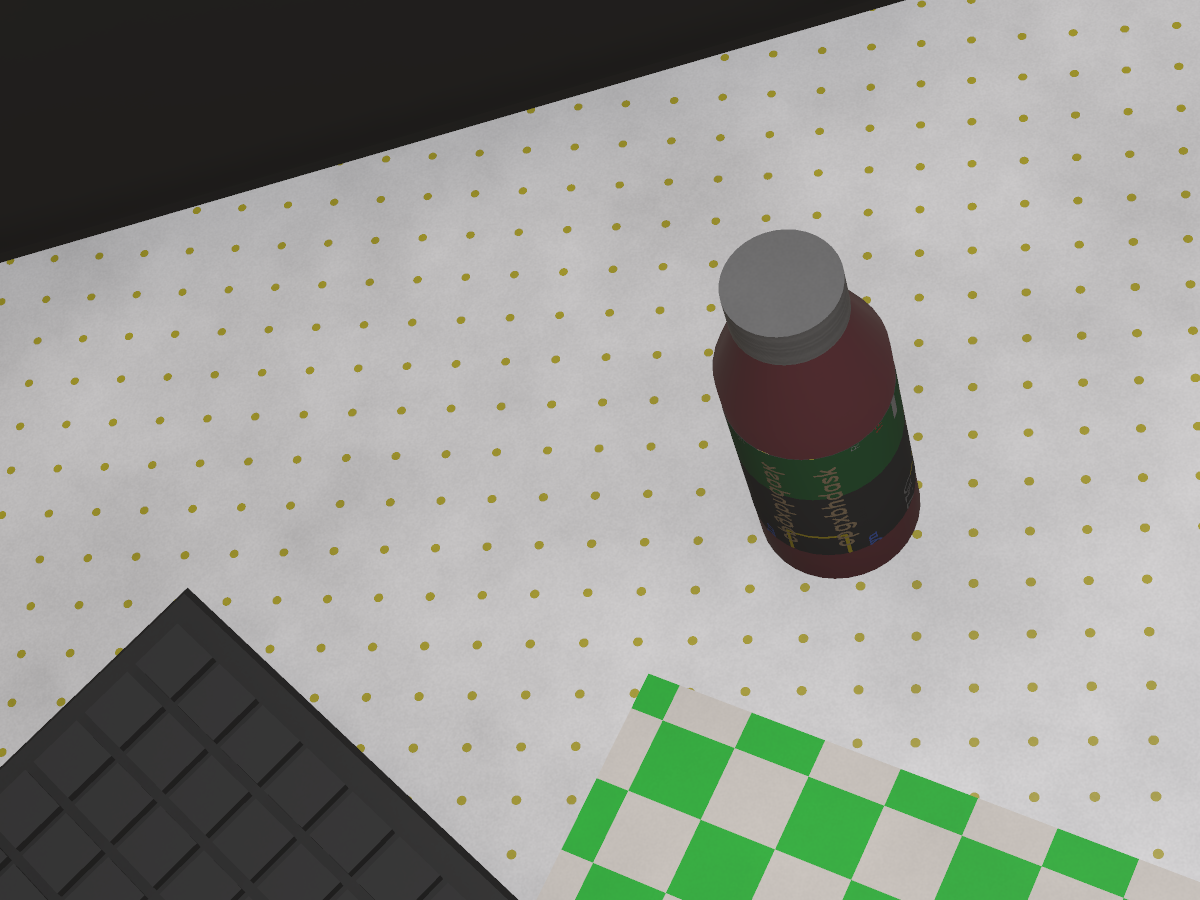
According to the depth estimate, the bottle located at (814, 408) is 58.7 centimetres from the camera.
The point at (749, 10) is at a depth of 72.5 centimetres.
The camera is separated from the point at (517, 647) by 67.2 centimetres.
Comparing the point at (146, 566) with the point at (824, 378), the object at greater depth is the point at (146, 566).
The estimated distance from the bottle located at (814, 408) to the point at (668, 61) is 20.0 centimetres.
